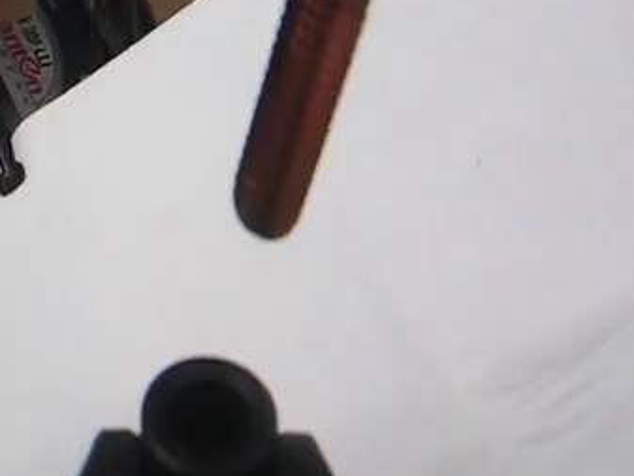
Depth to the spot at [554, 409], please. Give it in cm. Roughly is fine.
37 centimetres or so.

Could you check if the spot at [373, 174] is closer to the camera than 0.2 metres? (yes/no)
no

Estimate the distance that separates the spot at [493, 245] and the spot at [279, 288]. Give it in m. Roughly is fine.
About 0.10 metres.

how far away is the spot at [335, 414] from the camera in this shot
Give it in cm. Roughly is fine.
Roughly 40 centimetres.

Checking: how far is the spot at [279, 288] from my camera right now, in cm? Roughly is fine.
It's 45 centimetres away.

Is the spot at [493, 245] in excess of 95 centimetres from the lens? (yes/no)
no

